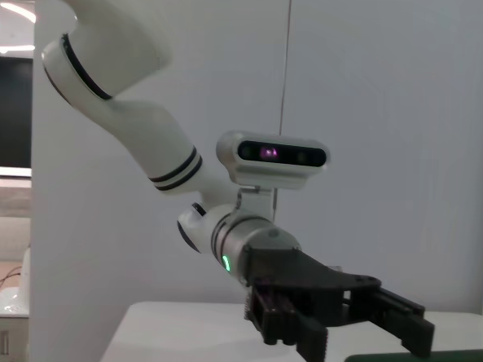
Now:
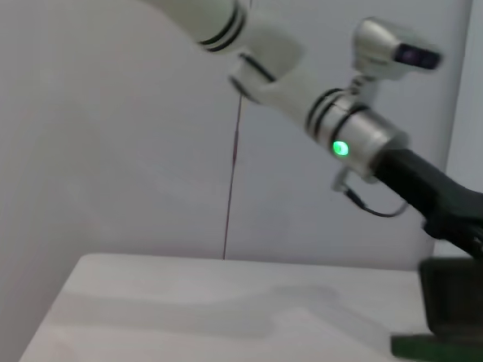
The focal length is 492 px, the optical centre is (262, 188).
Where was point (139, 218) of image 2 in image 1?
[185, 265]
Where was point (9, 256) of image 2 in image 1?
[64, 306]
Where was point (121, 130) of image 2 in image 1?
hidden
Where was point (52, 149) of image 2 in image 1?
[102, 203]
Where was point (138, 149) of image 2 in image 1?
[182, 199]
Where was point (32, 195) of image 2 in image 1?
[84, 247]
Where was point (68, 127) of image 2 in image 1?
[117, 181]
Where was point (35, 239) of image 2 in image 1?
[88, 289]
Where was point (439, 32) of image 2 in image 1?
[477, 68]
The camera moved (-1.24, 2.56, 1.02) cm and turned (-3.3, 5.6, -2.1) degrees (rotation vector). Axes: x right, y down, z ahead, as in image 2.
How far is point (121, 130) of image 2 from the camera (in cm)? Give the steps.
Match in image 1: hidden, so can't triangulate
Depth by eye ≈ 75.0 cm
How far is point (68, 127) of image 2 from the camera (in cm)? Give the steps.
Match in image 1: (117, 181)
Lens distortion: small
Corrected for the turn = (117, 181) rotated by (3.3, -5.6, 2.1) degrees = (63, 145)
Shift in y = 145 − 127 = 18 px
Pixels from centre = 145 − 188 = -43 px
Depth = (focal length × move down − pixels from centre × move ahead) ÷ shift = (492 × 2.56 − (-43) × 1.02) ÷ 18 = (1259.52 − (-43.86)) ÷ 18 = 1303.38 ÷ 18 = 72.4 cm
